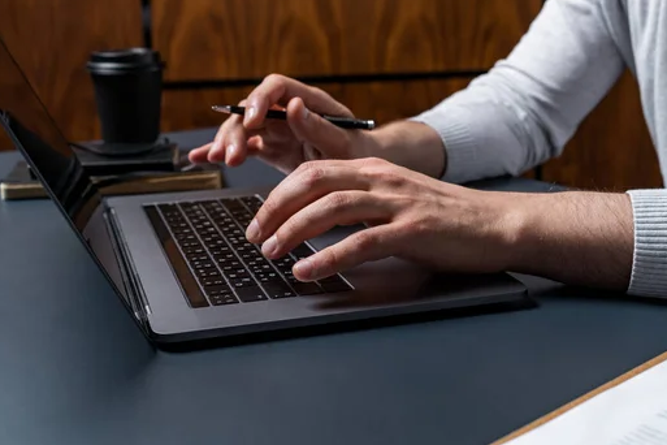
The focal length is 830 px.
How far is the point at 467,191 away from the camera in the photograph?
734mm

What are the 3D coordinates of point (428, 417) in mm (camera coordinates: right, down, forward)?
(58, 118, 511)

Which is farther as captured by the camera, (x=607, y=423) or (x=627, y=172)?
(x=627, y=172)

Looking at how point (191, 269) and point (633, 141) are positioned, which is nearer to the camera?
point (191, 269)

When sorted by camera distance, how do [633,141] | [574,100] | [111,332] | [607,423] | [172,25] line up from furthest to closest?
1. [633,141]
2. [172,25]
3. [574,100]
4. [111,332]
5. [607,423]

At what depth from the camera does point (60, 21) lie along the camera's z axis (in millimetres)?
1901

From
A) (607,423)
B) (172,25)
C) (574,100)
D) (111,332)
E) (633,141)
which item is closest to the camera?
(607,423)

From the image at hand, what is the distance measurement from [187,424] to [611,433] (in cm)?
24

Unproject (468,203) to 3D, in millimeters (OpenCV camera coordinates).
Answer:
(116, -16, 716)

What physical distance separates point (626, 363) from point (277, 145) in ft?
1.89

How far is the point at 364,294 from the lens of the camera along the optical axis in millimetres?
666

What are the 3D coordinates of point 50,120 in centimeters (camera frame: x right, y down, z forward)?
(-29, -10, 85)

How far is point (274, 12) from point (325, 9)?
13 centimetres

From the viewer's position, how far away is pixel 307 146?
1.01 meters

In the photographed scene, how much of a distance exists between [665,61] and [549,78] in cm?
16

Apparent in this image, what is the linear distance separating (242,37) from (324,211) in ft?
4.75

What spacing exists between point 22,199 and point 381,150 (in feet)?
1.49

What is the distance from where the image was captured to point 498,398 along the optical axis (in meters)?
0.53

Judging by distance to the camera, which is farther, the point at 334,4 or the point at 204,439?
the point at 334,4

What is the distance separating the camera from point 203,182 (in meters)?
1.09

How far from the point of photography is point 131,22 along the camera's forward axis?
195 centimetres

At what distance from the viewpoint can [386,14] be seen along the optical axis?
2.13 metres

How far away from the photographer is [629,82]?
2.38 m
